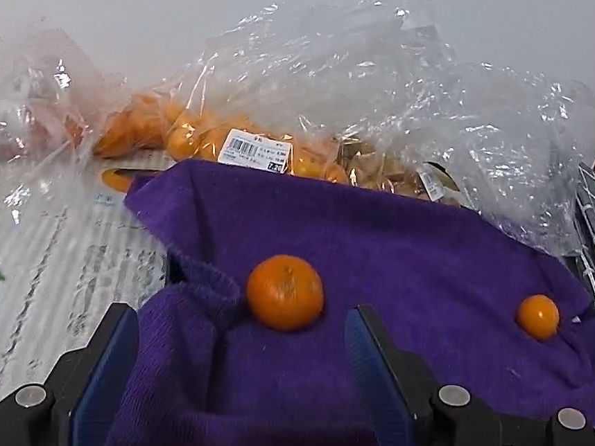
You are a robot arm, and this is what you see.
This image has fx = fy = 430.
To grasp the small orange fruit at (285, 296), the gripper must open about 1.5 inches.
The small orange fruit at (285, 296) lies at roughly 8.2 inches from the camera.
